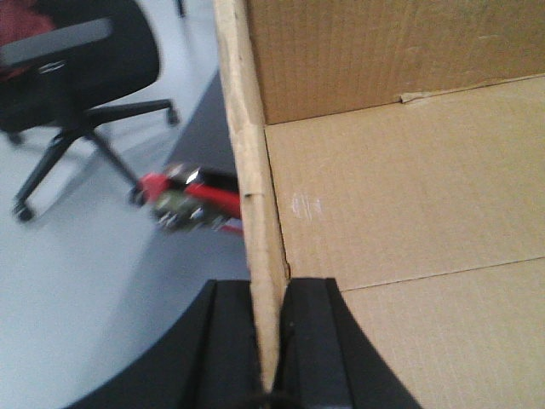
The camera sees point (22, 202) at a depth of 142.2 cm.
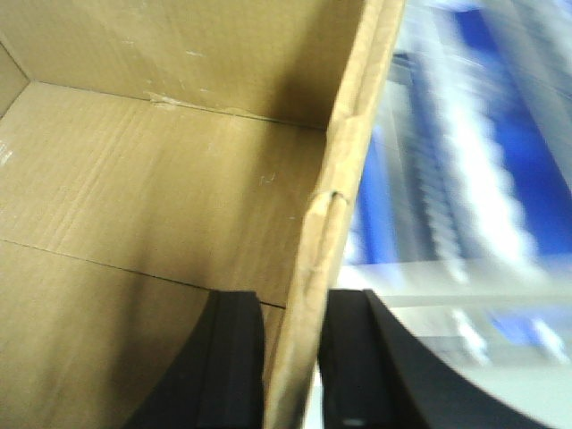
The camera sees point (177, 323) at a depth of 27.7 cm.
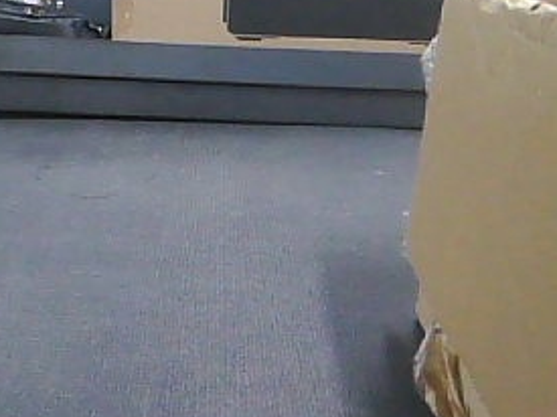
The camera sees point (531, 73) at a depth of 36.2 cm.
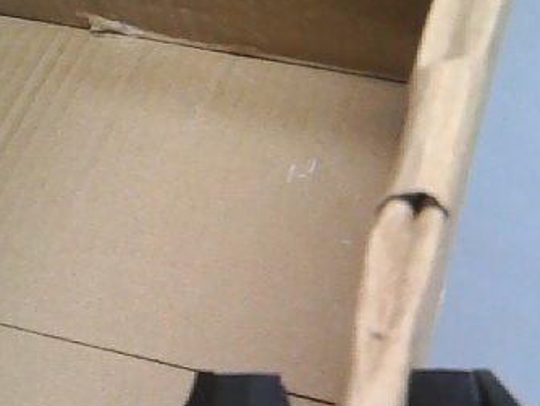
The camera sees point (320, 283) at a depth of 31.2 cm.
